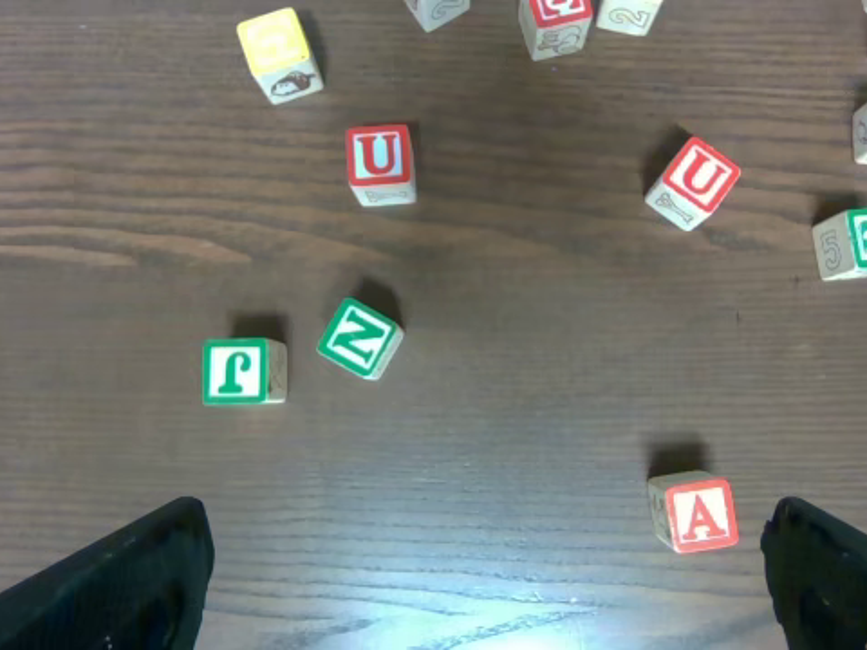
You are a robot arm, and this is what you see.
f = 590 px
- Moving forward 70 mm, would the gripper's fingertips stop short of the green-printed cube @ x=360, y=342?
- yes
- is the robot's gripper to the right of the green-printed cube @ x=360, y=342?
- yes
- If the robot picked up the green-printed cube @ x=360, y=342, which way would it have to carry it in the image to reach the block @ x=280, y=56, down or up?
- up
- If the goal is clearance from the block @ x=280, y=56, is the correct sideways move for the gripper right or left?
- right
